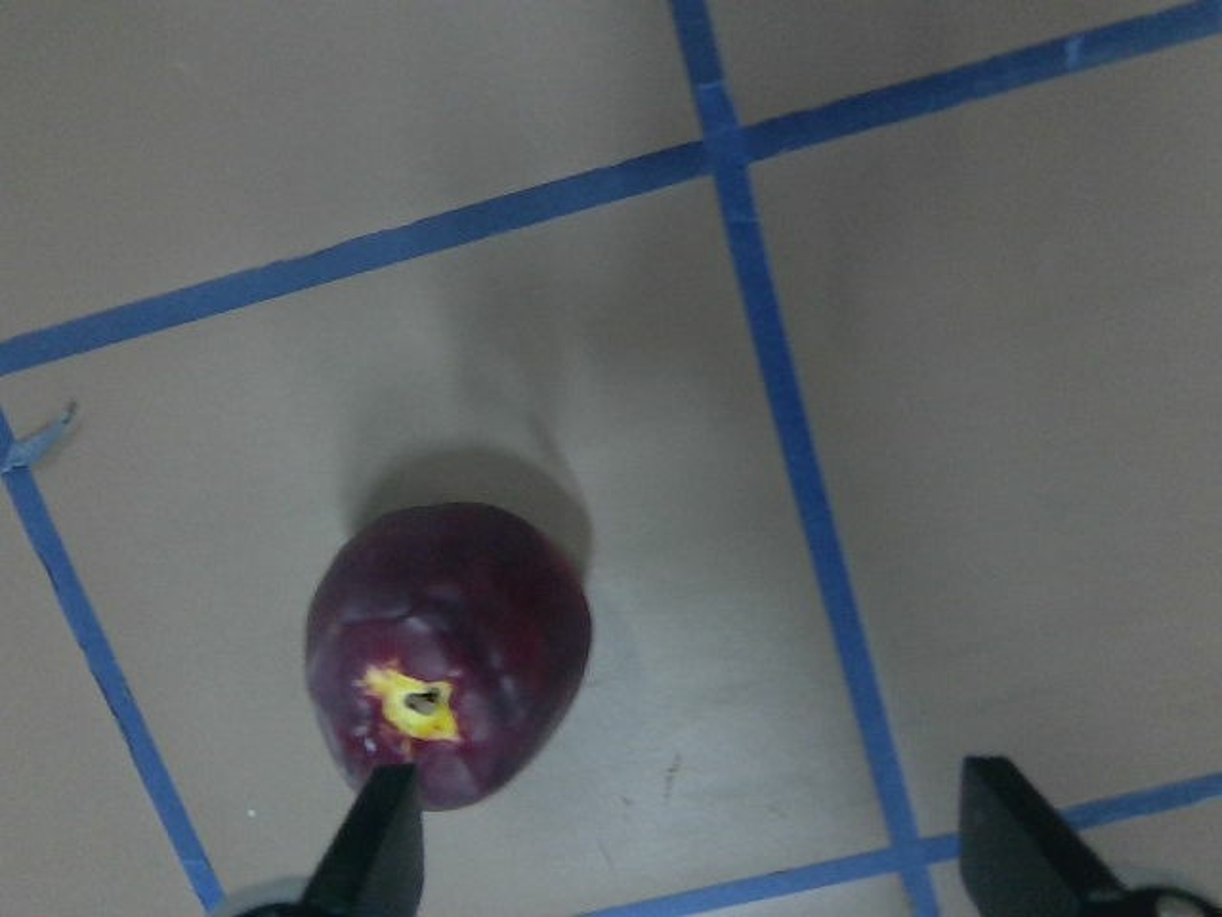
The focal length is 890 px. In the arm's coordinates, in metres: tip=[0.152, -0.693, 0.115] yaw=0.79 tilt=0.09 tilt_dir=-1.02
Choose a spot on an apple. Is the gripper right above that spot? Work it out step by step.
Apple: at (447, 629)
Going straight down, the gripper lands at: (666, 569)
Gap right in the image ≈ -0.054 m
Gap up in the image ≈ 0.009 m, ignoring height (the point only appears below the landing spot because of the viewpoint)
Image right, in the arm's axes = (cos(yaw), sin(yaw)) = (cos(0.79), sin(0.79)) = (0.704, 0.710)
Image up, in the arm's axes = (-sin(yaw), cos(yaw)) = (-0.710, 0.704)
Move = gap right * image right + gap up * image up = -0.054 * (0.704, 0.710) + 0.009 * (-0.710, 0.704) = (-0.044, -0.032) m
Goal = tip + move = (0.152, -0.693) + (-0.044, -0.032) = (0.108, -0.725) m
Length of the move = sqrt((-0.044)^2 + (-0.032)^2) = 0.054 m
Lined up (within 0.02 m)? 0.054 >= 0.02, so no
